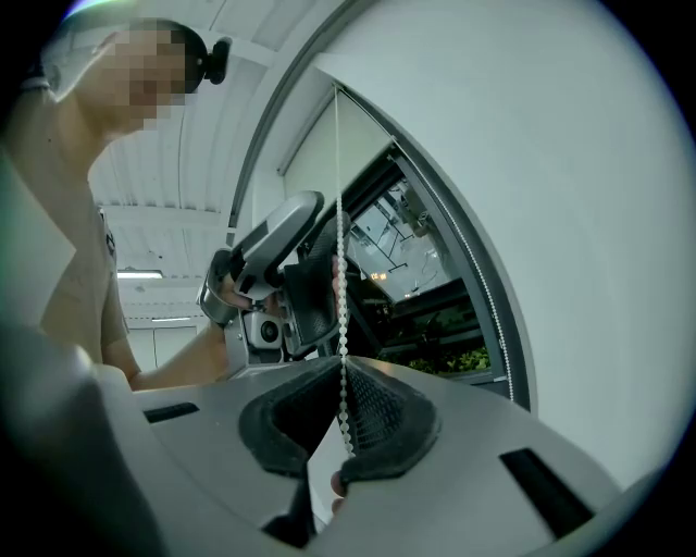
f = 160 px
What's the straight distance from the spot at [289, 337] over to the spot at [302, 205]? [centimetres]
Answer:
12.2 cm
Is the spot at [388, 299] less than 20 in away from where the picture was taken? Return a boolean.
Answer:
False
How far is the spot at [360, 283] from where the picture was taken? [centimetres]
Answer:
114.9 cm
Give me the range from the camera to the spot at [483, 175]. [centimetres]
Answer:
26.9 cm
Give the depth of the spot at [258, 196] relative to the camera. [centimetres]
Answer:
95.8 cm
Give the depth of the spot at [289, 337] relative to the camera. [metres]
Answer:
0.152 m
